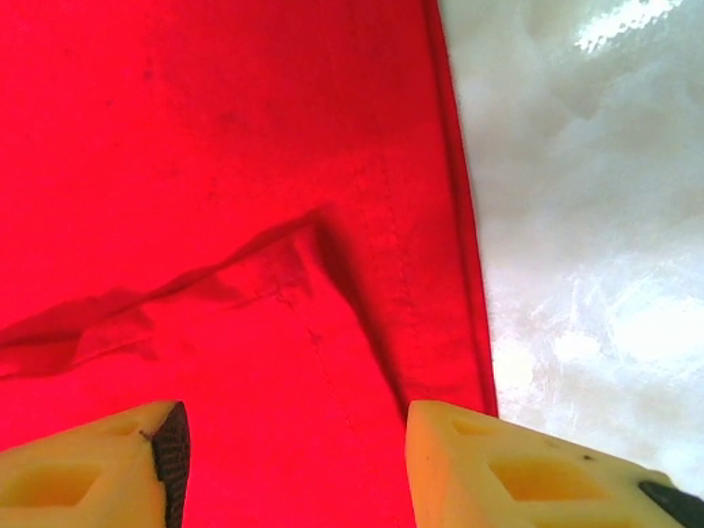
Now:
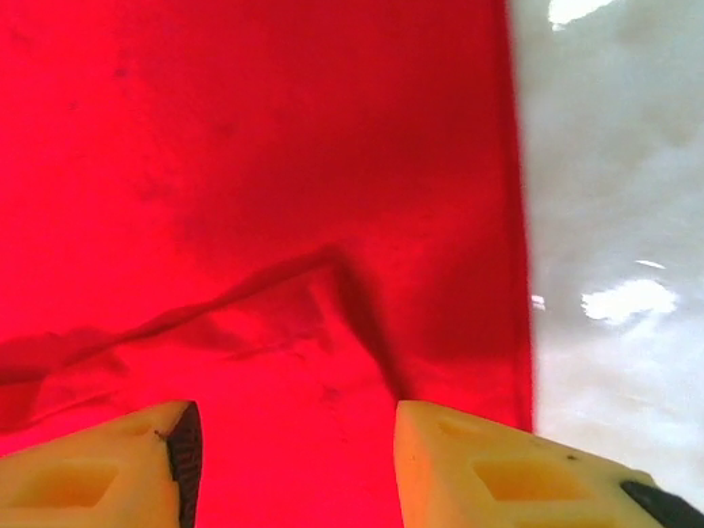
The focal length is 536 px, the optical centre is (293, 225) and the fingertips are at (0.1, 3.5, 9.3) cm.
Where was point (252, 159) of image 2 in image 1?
[249, 141]
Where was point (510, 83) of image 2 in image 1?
[442, 71]
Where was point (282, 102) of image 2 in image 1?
[271, 93]
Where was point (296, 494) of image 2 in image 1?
[291, 439]
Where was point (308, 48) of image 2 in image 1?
[289, 49]
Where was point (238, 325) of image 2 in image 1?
[239, 281]
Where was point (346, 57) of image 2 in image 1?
[318, 55]
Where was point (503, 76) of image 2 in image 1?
[436, 66]
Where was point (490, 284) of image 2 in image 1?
[443, 235]
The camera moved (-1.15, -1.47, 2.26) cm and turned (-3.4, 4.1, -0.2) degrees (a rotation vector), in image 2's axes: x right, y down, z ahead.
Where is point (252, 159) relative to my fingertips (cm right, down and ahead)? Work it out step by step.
Match in image 1: (249, 141)
Lens distortion: small
Corrected for the turn = (249, 141) rotated by (3.4, -4.1, 0.2) degrees = (210, 107)
Disparity in y = 107 − 159 = -52 px
Pixels from centre = 107 − 225 = -118 px
Depth = (focal length × move down − pixels from centre × move ahead) / disparity = (536 × (-1.47) − (-118) × 2.26) / (-52) = (-787.92 − (-266.68)) / (-52) = -521.24 / (-52) = 10.0 cm
Right of the camera = (x − centre x) × depth / focal length = (252 − 293) × 10.0 / 536 = -0.8 cm
Down from the camera = (y − centre y) × depth / focal length = (159 − 225) × 10.0 / 536 = -1.2 cm
Offset = (right, down, depth) − fingertips = (-0.8, -1.2, 10.0) − (0.1, 3.5, 9.3) = (-0.9, -4.7, 0.7) cm
Would the fingertips close on that exact spot? no
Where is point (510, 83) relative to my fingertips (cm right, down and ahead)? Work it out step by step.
Match in image 1: (442, 71)
Lens distortion: small
Corrected for the turn = (442, 71) rotated by (3.4, -4.1, 0.2) degrees = (404, 39)
Disparity in x = 404 − 510 = -106 px
Pixels from centre = 404 − 293 = 111 px
Depth = (focal length × move right − pixels from centre × move ahead) / disparity = (536 × (-1.15) − 111 × 2.26) / (-106) = (-616.4 − 250.86) / (-106) = -867.26 / (-106) = 8.2 cm
Right of the camera = (x − centre x) × depth / focal length = (510 − 293) × 8.2 / 536 = 3.3 cm
Down from the camera = (y − centre y) × depth / focal length = (83 − 225) × 8.2 / 536 = -2.2 cm
Offset = (right, down, depth) − fingertips = (3.3, -2.2, 8.2) − (0.1, 3.5, 9.3) = (3.2, -5.7, -1.1) cm
Would the fingertips close on that exact spot? no
